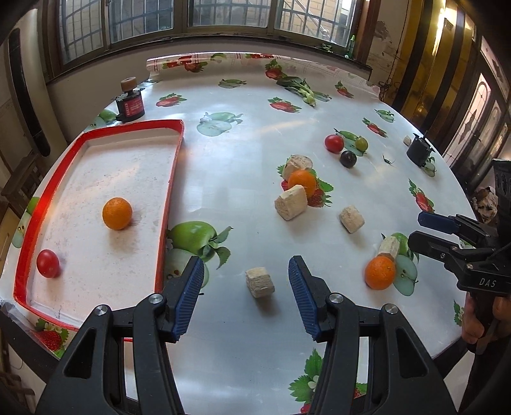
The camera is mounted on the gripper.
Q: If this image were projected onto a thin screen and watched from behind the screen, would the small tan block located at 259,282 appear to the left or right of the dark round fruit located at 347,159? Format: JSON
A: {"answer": "right"}
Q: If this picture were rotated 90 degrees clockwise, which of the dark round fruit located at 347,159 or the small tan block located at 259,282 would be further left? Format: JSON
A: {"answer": "the small tan block"}
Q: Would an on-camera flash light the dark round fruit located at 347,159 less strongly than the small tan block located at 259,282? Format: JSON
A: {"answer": "yes"}
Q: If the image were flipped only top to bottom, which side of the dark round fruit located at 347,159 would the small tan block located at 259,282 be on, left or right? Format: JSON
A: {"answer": "left"}
